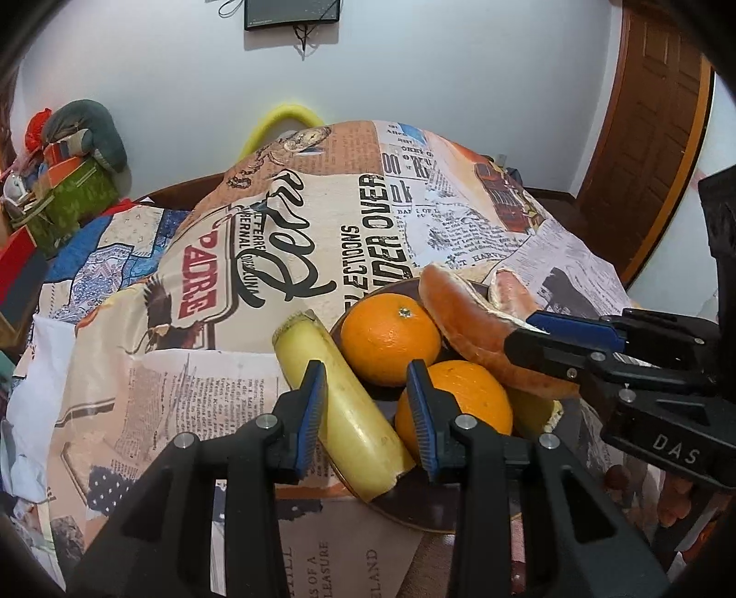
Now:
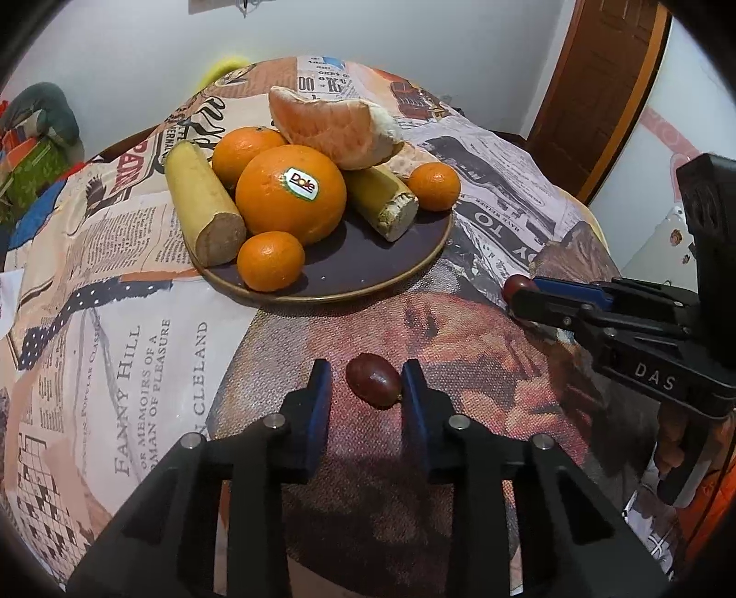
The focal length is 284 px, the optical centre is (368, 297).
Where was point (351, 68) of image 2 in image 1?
[432, 143]
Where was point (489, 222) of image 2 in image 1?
hidden
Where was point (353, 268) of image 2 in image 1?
hidden
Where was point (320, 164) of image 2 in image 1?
[501, 409]
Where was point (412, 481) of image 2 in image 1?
out of view
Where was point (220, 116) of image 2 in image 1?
[299, 200]
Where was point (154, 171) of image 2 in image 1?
[240, 299]
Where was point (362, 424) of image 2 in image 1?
out of view
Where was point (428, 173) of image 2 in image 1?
hidden
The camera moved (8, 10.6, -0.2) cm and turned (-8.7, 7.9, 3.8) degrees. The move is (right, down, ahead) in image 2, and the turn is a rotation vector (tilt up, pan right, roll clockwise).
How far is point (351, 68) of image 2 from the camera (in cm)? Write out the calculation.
Match in image 1: (432, 143)
Lens distortion: too large to triangulate
Estimated depth ≈ 47.8 cm
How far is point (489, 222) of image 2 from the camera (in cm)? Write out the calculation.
Match in image 1: hidden, so can't triangulate
Estimated depth ≈ 20.3 cm
